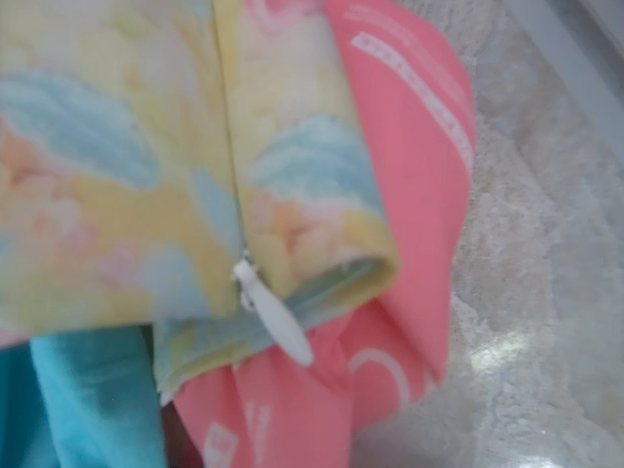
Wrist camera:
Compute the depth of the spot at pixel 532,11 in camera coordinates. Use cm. Around 15.3 centimetres
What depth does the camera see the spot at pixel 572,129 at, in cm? Around 14.6 centimetres
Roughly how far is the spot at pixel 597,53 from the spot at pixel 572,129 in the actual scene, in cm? Around 3.7 centimetres
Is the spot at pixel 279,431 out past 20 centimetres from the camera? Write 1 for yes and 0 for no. 0
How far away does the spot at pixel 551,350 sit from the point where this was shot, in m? Around 0.147 metres
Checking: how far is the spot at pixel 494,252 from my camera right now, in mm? Around 151 millimetres
